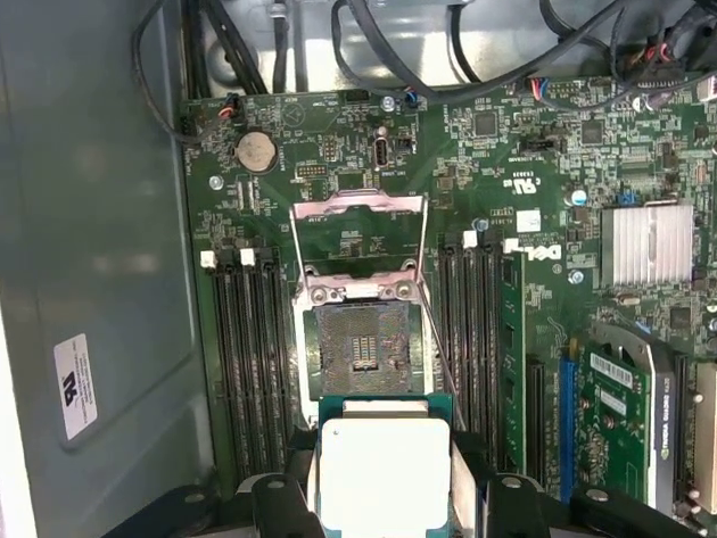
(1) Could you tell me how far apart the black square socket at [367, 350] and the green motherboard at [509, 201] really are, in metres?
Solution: approx. 0.114 metres
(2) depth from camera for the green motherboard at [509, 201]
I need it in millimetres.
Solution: approx. 249 millimetres
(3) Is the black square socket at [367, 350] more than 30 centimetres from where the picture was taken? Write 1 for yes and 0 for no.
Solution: 0
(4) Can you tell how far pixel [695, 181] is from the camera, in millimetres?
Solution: approx. 249 millimetres
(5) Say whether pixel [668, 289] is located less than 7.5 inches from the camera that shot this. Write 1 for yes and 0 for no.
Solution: 0
